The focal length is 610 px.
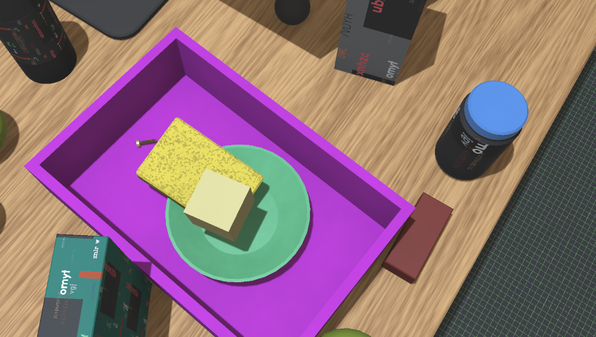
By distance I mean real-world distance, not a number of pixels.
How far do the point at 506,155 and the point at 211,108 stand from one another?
12.86 inches

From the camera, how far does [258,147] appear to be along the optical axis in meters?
0.623

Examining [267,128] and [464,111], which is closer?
[464,111]

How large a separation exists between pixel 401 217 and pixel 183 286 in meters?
0.221

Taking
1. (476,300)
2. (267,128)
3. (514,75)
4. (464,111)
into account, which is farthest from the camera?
(476,300)

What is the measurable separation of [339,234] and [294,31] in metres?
0.249

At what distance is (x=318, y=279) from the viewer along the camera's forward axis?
1.979ft

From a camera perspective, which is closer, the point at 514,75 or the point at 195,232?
the point at 195,232

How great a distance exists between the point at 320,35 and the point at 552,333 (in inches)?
34.71

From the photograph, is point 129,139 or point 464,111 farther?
point 129,139

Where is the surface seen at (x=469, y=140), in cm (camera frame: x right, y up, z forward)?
(16.1, 2.7, 57.0)

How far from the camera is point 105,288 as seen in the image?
17.03 inches

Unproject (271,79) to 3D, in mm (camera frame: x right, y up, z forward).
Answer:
(-30, 100, 687)

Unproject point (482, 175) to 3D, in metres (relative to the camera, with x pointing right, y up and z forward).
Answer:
(0.198, -0.007, 0.656)

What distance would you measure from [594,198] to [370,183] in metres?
0.996

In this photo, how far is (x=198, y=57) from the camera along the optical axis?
0.613 metres

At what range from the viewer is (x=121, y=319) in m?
0.486

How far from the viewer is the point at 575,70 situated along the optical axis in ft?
2.329

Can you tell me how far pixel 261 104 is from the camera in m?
0.595

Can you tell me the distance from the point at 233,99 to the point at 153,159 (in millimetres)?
114

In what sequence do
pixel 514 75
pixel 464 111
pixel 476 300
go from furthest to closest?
1. pixel 476 300
2. pixel 514 75
3. pixel 464 111

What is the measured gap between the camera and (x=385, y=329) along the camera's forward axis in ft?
1.939

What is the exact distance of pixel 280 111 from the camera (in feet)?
1.932
